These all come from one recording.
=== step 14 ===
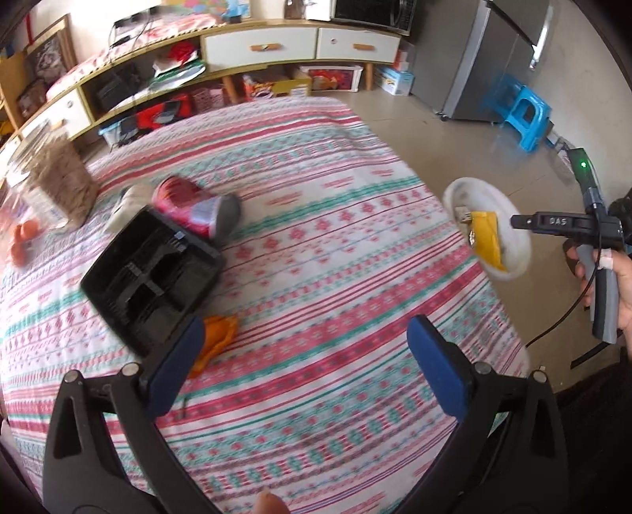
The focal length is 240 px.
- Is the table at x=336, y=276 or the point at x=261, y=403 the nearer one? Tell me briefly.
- The point at x=261, y=403, I think.
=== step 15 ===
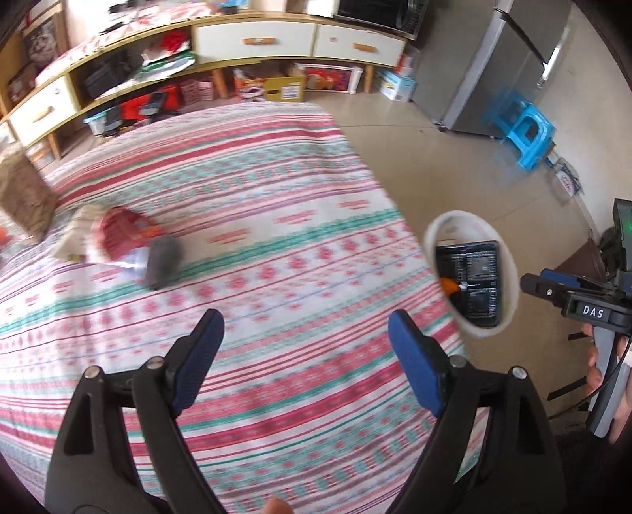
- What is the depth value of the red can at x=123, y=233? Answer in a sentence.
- The red can at x=123, y=233 sits about 16.8 cm away.
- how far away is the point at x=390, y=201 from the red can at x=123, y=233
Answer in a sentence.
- It comes to 29.3 cm.
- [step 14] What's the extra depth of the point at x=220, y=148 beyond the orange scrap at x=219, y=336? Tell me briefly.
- About 13.0 cm.
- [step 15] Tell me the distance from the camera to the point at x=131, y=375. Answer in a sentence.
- It's about 6.0 cm away.
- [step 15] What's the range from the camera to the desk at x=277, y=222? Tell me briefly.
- 24.0 cm.
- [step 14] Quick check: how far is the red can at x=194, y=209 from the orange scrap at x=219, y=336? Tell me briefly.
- About 10.9 cm, straight-line.
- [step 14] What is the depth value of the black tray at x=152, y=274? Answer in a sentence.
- I'd estimate 18.3 cm.
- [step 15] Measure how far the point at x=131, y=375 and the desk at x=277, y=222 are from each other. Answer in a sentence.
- It comes to 19.6 cm.
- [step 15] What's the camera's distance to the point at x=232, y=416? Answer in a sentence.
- It's about 15.0 cm away.
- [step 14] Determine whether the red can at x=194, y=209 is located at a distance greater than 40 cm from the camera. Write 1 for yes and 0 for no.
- 0
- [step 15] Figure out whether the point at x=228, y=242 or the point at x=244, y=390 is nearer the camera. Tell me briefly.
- Going with the point at x=244, y=390.
